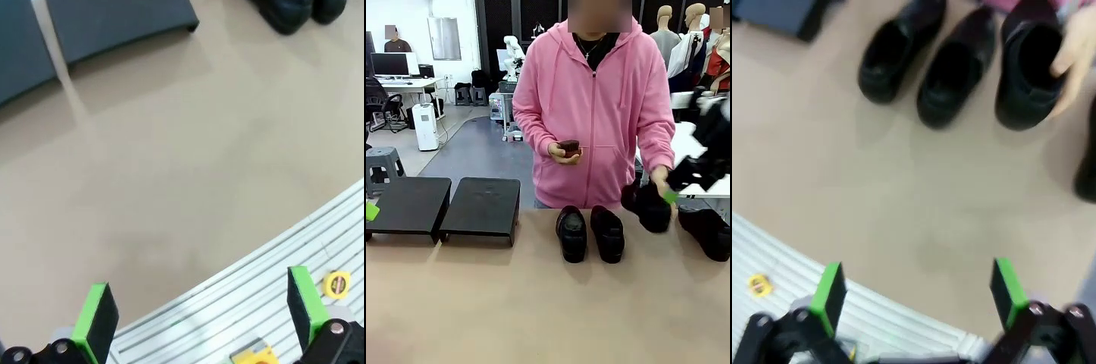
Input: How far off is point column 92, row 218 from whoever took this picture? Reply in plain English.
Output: Maybe 0.450 meters.
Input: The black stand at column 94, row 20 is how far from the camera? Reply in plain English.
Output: It's 0.427 meters away.
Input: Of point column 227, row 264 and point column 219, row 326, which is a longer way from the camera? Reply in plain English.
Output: Point column 219, row 326, I'd say.
